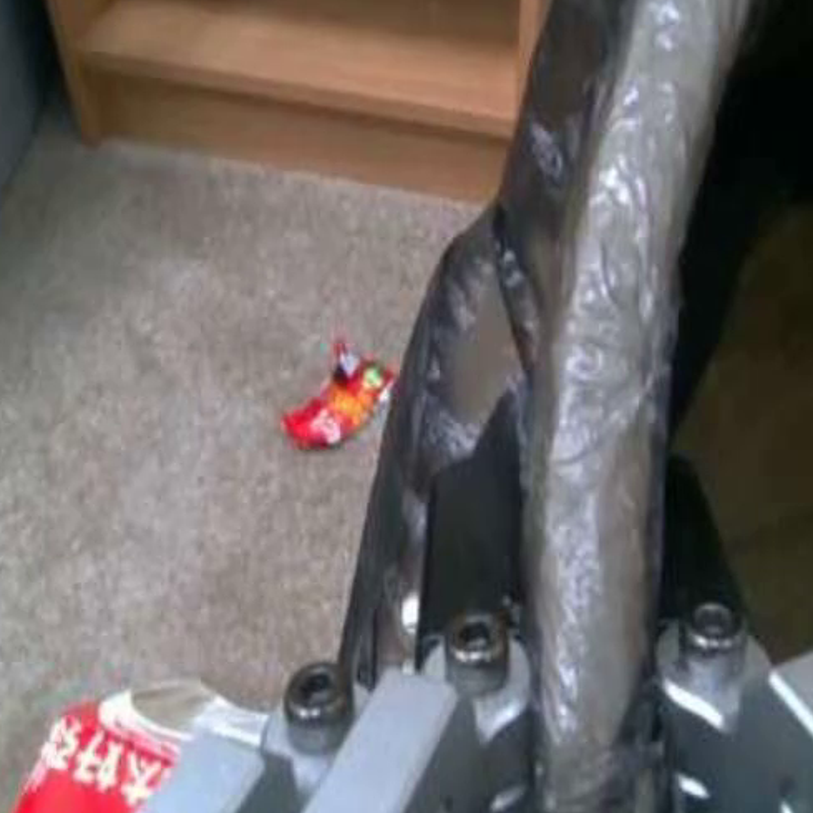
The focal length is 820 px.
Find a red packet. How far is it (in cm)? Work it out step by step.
Pixel: (339, 412)
Edges: (306, 448), (370, 359)
Span in the image = sqrt((370 - 306)**2 + (448 - 359)**2) = 110 px
Real span ~ 7.1 cm
Depth = focal length * real span / span in the image = 820 * 7.1 / 110 = 52.9 cm
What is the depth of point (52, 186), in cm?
66.6
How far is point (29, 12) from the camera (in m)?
0.65
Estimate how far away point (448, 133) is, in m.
0.67
